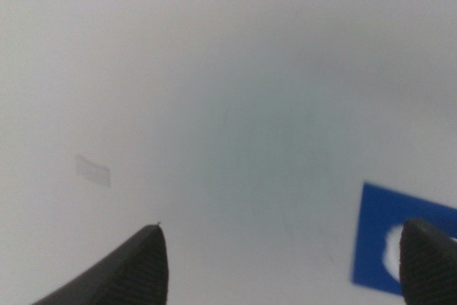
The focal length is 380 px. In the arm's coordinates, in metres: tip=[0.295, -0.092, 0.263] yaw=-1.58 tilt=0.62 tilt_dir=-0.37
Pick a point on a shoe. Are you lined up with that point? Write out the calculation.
Shoe: at (391, 254)
Where the gripper would land, going straight down: (215, 243)
Error right in the picture ≈ 0.168 m
Error up in the picture ≈ -0.016 m
Picture right, in the arm's axes = (cos(yaw), sin(yaw)) = (cos(-1.58), sin(-1.58)) = (-0.009, -1.000)
Picture up, in the arm's axes = (-sin(yaw), cos(yaw)) = (1.000, -0.009)
Move = error right × picture right + error up × picture up = 0.168 × (-0.009, -1.000) + (-0.016) × (1.000, -0.009) = (-0.018, -0.168) m
New position = tip + move = (0.295, -0.092) + (-0.018, -0.168) = (0.277, -0.260) m
Length of the move = √((-0.018)² + (-0.168)²) = 0.169 m
Lined up (within 0.02 m)? 0.169 ≥ 0.02, so no
